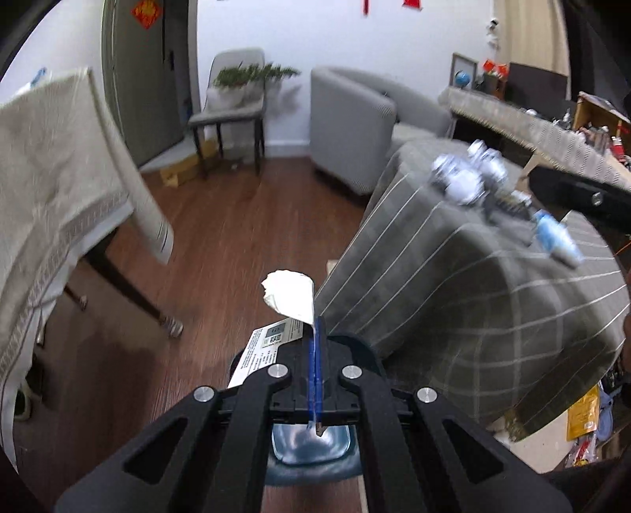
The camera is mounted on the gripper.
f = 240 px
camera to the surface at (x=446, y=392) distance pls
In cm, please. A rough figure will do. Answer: Its depth is about 20cm.
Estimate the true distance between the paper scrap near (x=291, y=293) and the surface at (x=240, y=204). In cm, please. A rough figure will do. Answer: About 114cm, straight-line.
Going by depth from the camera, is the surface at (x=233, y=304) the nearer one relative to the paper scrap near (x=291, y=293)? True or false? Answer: False.
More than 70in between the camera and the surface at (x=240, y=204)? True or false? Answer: False.
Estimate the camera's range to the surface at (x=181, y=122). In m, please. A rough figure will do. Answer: Roughly 2.10m from the viewpoint.
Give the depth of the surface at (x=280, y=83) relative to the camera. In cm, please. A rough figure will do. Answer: The depth is 128cm.
